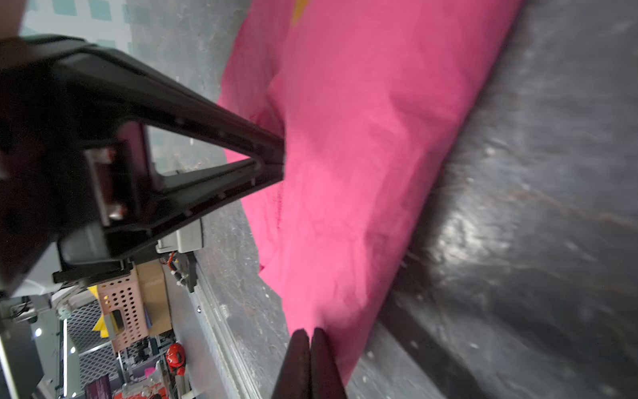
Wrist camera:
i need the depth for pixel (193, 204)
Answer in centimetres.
11.0

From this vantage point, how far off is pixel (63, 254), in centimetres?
9.3

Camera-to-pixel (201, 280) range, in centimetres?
35.1

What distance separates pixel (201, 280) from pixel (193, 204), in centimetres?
28.0

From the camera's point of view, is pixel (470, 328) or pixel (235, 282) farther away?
pixel (235, 282)

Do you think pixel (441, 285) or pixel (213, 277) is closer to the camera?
pixel (441, 285)

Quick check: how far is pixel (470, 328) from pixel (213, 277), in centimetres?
27.9

